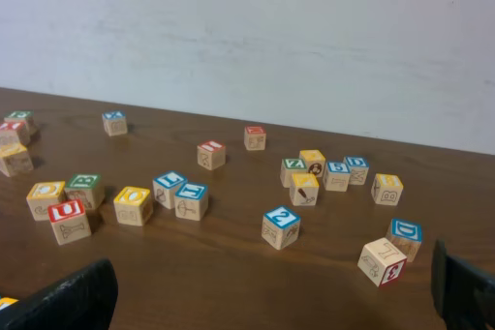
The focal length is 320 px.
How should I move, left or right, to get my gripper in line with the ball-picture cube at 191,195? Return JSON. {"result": "left"}
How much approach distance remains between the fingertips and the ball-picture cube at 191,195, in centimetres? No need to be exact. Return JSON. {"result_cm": 24}
